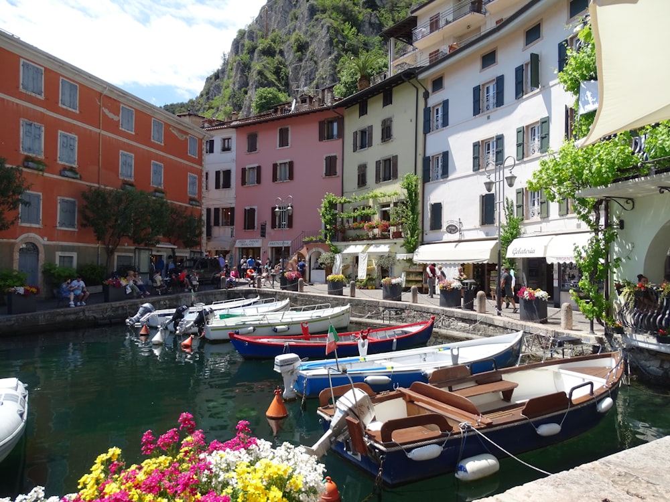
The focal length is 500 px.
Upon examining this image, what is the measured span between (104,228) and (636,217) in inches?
959

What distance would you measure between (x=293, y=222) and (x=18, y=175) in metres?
20.5

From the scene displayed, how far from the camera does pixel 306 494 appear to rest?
3.41 meters

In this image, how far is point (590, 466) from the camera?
376cm

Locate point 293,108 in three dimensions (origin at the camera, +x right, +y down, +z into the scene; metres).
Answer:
(-3.50, -12.14, 42.53)

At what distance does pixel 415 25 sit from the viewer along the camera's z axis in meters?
37.8

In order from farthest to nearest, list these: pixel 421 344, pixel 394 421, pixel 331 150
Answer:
1. pixel 331 150
2. pixel 421 344
3. pixel 394 421

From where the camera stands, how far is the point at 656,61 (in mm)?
3604

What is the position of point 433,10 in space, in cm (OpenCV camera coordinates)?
(698, -1700, 3538)

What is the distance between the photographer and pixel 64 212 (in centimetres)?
2603

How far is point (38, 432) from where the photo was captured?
9531 millimetres

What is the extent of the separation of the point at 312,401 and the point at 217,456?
8439 millimetres

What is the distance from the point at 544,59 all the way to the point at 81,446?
73.4 ft

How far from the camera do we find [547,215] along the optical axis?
21.4 m

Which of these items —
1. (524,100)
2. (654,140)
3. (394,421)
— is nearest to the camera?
(394,421)

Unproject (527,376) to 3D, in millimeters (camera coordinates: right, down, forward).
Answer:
(3822, 2493, 9945)

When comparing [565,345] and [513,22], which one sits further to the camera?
[513,22]

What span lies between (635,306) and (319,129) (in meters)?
29.5

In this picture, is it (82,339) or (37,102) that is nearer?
(82,339)

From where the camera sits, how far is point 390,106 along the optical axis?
32.2 metres

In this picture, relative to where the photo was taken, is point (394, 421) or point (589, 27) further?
point (589, 27)

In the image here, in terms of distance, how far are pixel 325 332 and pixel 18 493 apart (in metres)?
14.0

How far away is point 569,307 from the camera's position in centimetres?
1475
